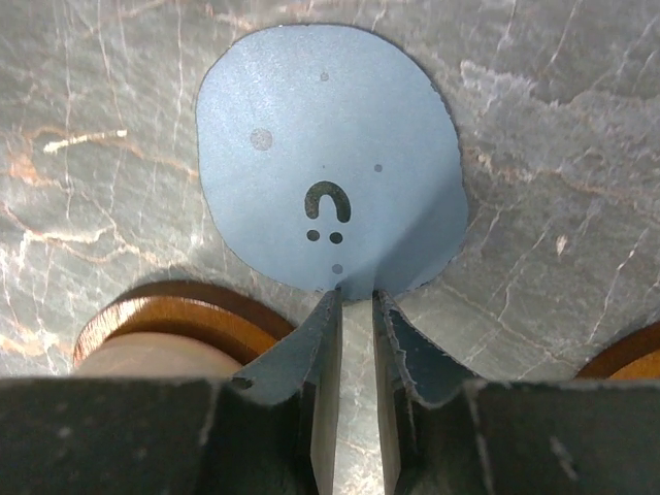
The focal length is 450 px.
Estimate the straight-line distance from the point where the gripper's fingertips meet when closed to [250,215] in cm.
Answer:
4.5

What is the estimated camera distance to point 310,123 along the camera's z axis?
131 mm

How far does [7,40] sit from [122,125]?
4.0 centimetres

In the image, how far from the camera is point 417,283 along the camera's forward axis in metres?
0.15

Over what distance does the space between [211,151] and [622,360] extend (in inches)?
5.67

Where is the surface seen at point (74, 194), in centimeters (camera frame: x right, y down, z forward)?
(-8.9, -1.9, 16.3)

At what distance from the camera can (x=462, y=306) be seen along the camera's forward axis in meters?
0.15

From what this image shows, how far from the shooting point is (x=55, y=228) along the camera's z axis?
6.75 inches

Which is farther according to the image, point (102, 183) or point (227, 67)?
point (102, 183)

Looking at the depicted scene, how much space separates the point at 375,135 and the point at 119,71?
0.263 ft

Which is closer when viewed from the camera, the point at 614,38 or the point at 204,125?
the point at 614,38

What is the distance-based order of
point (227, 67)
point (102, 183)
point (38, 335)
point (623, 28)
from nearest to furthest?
1. point (623, 28)
2. point (227, 67)
3. point (102, 183)
4. point (38, 335)

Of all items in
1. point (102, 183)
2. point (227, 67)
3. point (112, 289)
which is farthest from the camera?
point (112, 289)

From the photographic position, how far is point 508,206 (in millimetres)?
128

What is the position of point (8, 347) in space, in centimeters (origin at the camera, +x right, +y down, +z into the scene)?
(-14.3, 4.4, 20.8)

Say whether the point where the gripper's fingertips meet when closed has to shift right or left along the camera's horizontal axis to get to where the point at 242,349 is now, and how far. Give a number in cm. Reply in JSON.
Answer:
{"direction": "left", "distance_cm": 4.0}

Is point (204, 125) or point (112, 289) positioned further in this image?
point (112, 289)

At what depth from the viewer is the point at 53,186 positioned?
16.3cm

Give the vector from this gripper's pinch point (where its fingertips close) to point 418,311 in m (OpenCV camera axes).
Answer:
(0.021, 0.005, 0.002)

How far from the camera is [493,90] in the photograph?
0.380 feet

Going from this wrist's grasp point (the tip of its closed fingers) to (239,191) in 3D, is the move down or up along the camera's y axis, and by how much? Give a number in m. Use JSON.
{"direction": "up", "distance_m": 0.035}

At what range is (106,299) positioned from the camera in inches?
7.16

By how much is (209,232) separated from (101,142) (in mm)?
45

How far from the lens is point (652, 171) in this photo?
11.5cm

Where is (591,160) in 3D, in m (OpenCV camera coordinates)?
(0.072, -0.024, 0.117)

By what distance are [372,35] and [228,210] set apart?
71 mm
